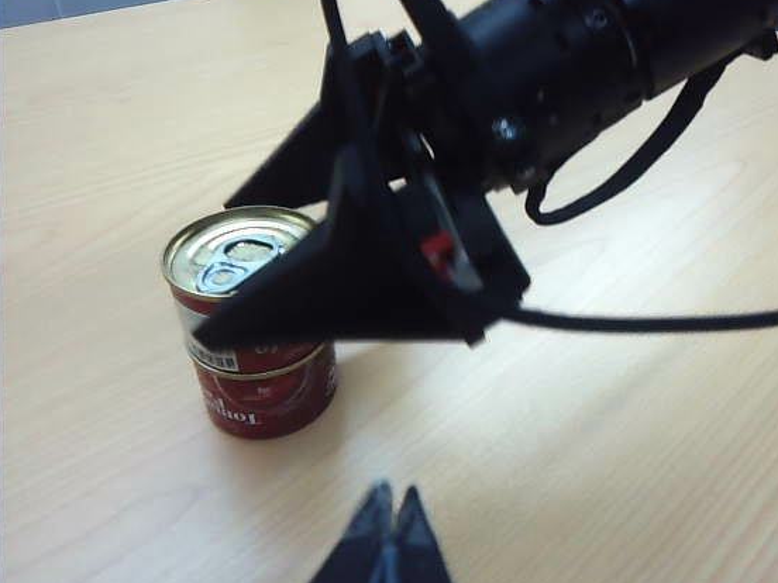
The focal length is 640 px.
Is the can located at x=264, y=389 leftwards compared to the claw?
yes
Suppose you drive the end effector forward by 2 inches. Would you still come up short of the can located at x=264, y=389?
yes
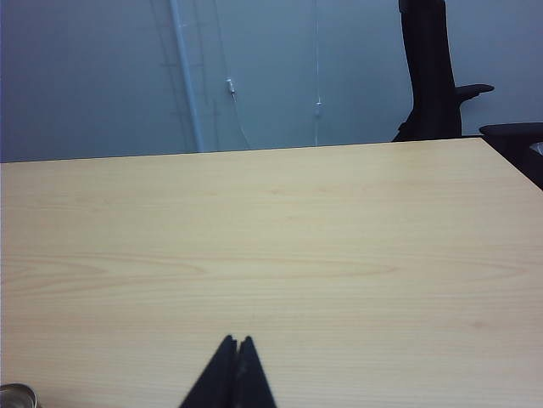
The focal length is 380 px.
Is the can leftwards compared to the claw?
yes
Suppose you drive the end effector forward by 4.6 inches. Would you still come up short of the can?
no
